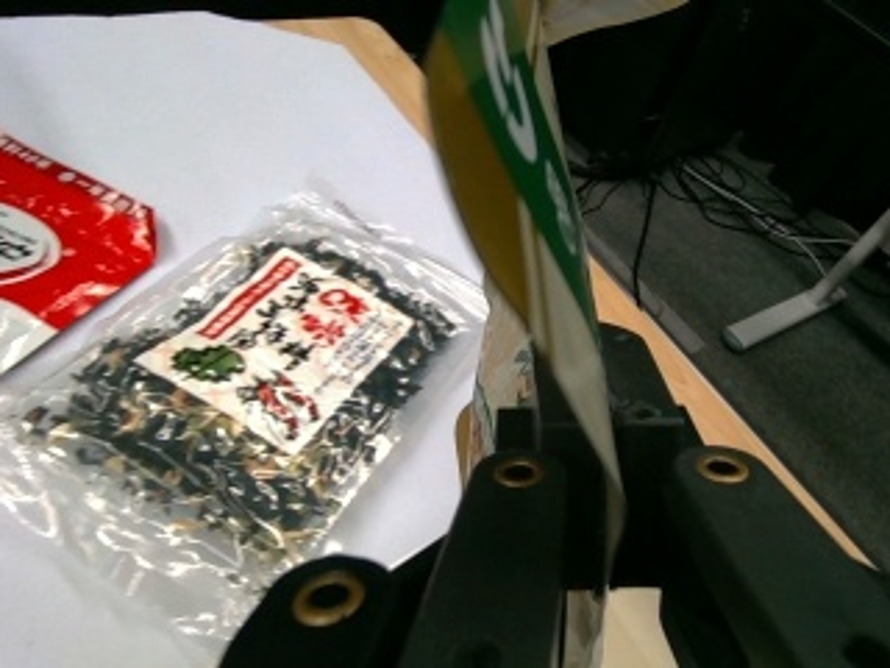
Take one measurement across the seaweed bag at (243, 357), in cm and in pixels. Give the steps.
True size ≈ 25.7 cm
Opposite edges: (78, 552), (357, 223)
Size in pixels = sqrt((357 - 78)^2 + (552 - 223)^2) = 431 px
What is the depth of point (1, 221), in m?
0.361
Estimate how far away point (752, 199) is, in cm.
193.7
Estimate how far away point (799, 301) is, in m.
1.632
